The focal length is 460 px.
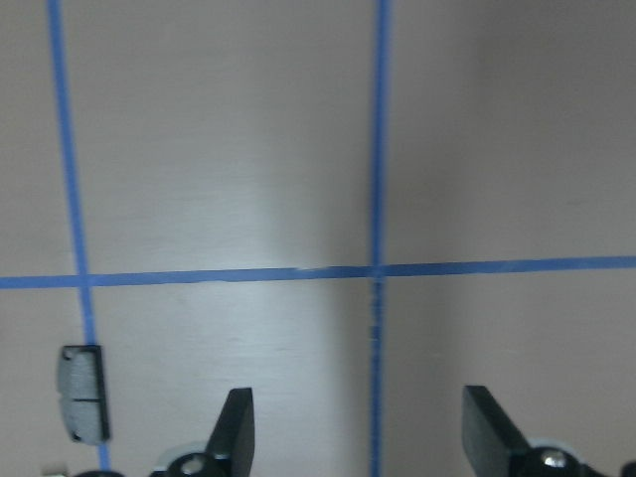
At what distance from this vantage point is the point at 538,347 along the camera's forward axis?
0.381m

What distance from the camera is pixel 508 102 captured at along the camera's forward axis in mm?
345

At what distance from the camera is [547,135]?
1.144 feet

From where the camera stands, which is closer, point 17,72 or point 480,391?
point 480,391

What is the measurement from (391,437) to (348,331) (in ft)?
0.343

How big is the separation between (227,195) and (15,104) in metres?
0.176

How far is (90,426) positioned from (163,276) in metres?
0.149

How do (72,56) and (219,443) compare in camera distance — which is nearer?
(219,443)

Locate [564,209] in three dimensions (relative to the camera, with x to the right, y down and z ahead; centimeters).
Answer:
(19.0, -2.4, 35.9)

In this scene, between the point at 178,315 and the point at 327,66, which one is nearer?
the point at 327,66

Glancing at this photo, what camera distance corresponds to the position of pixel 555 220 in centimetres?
36.1

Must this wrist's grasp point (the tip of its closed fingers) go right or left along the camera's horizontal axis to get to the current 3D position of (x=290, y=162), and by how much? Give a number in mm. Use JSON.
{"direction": "left", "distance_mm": 36}

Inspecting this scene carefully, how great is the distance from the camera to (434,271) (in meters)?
0.371

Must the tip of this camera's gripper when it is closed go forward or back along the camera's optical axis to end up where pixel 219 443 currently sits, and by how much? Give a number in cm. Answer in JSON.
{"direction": "back", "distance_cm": 4.3}

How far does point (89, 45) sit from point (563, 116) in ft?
1.179

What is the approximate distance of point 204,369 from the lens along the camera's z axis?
0.391m

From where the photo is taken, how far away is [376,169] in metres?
0.357

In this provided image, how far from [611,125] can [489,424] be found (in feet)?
1.025

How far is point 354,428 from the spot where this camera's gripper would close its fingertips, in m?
0.262

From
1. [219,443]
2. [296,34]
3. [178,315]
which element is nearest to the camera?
[219,443]

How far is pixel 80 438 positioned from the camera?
398mm

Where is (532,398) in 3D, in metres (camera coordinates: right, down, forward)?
(0.179, 0.135, 0.390)

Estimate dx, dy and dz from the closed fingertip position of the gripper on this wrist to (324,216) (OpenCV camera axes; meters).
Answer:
(-0.009, -0.077, 0.204)

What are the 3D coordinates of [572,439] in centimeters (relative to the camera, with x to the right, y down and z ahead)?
(21.8, 17.2, 39.7)

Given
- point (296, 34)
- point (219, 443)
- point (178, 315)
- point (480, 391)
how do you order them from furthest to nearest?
point (178, 315) → point (296, 34) → point (480, 391) → point (219, 443)

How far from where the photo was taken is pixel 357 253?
0.370 m

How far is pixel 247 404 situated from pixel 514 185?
292mm
